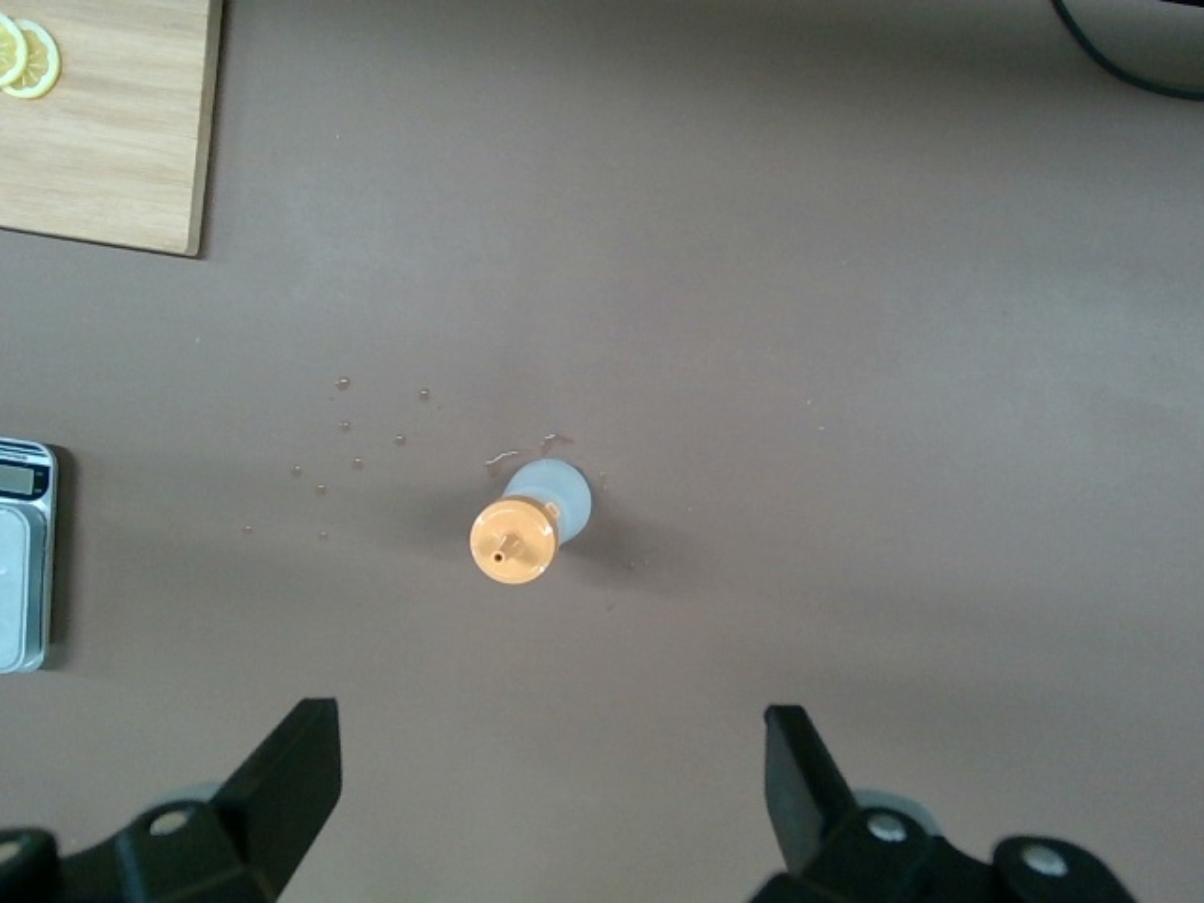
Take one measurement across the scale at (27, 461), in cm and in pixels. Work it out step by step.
Real span ≈ 19.6 cm
Edges: (29, 443), (29, 670)
Apparent span = 670 − 443 = 227 px
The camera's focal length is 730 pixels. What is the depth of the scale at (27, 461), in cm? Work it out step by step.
Depth = focal length × real span ÷ apparent span = 730 × 19.6 ÷ 227 = 63.0 cm
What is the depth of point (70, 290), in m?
0.616
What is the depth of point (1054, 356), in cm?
57.1
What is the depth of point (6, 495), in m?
0.614
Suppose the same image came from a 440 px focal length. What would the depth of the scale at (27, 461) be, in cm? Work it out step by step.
Depth = focal length × real span ÷ apparent span = 440 × 19.6 ÷ 227 = 38.0 cm
